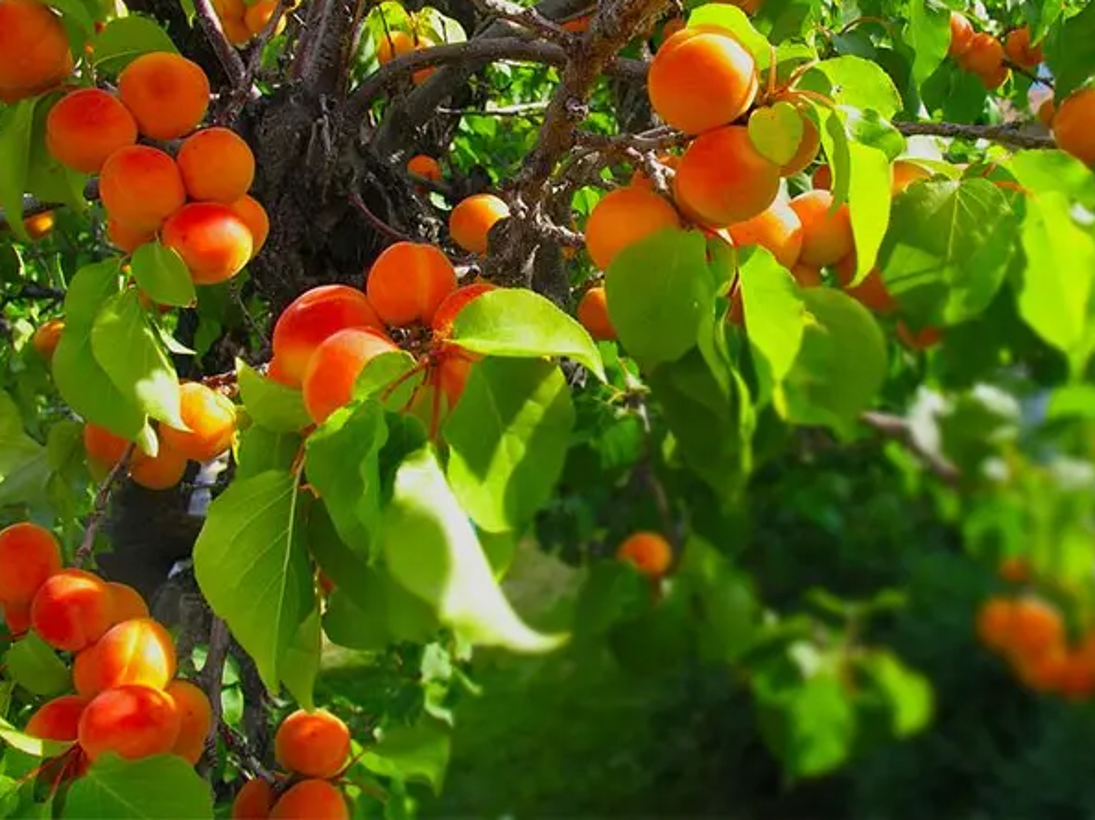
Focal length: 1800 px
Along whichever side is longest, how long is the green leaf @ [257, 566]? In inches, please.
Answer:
3.1 inches.
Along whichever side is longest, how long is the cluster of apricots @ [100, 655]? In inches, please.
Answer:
5.6 inches.
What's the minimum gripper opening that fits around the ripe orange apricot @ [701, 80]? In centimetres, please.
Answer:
4.1 centimetres.
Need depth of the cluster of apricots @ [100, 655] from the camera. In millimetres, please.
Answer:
842 millimetres.
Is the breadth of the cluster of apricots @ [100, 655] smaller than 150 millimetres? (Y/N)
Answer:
Y.
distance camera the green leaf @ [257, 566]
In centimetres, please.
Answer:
66.6 centimetres.
